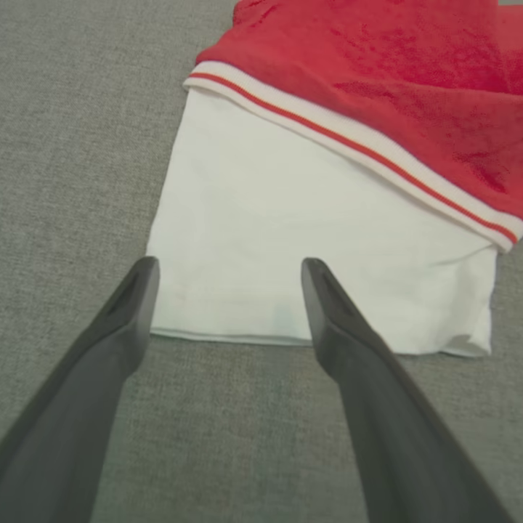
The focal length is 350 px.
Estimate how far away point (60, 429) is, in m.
0.061
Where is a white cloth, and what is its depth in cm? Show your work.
Pixel: (269, 204)
Endpoints: (157, 210), (478, 234)
Apparent span = √((478 - 157)² + (234 - 210)²) = 322 px
Physical span ≈ 12.9 cm
Distance from the camera = focal length · physical span / apparent span = 350 · 12.9 / 322 = 14.0 cm
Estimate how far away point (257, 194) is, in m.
0.145
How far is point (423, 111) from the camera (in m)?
0.151
